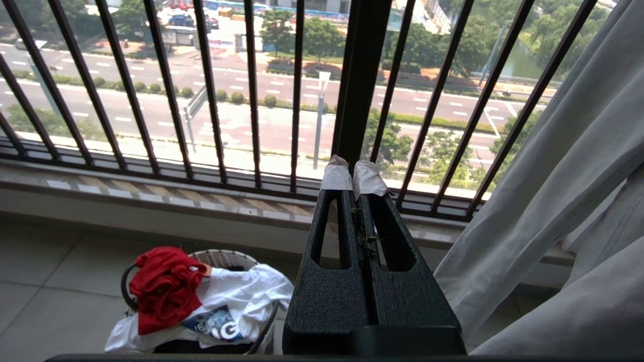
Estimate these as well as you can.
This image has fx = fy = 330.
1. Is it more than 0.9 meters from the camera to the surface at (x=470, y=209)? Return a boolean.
True
